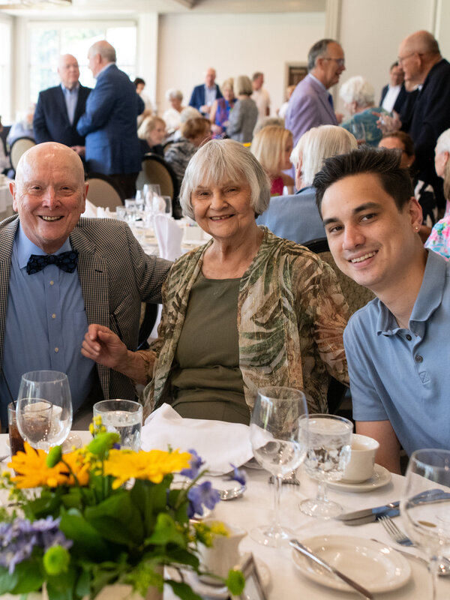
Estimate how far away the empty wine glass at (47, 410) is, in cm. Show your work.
Endpoints: (44, 369), (44, 450)
Physical size ≈ 13.9 cm
Apparent size = 450 − 369 = 81 px
Focal length ≈ 770 px
Depth = focal length × physical size ÷ apparent size = 770 × 13.9 ÷ 81 = 132.1 cm
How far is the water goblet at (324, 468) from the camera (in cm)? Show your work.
Endpoints: (325, 414), (325, 518)
Physical size ≈ 16.6 cm
Apparent size = 518 − 414 = 104 px
Depth = focal length × physical size ÷ apparent size = 770 × 16.6 ÷ 104 = 122.9 cm
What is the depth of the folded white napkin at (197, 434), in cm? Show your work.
Endpoints: (143, 426), (253, 455)
Physical size ≈ 21.8 cm
Apparent size = √((253 − 143)² + (455 − 426)²) = 114 px
Depth = focal length × physical size ÷ apparent size = 770 × 21.8 ÷ 114 = 147.2 cm
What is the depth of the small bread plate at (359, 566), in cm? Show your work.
Endpoints: (293, 561), (410, 567)
Physical size ≈ 17.2 cm
Apparent size = √((410 − 293)² + (567 − 561)²) = 117 px
Depth = focal length × physical size ÷ apparent size = 770 × 17.2 ÷ 117 = 113.2 cm
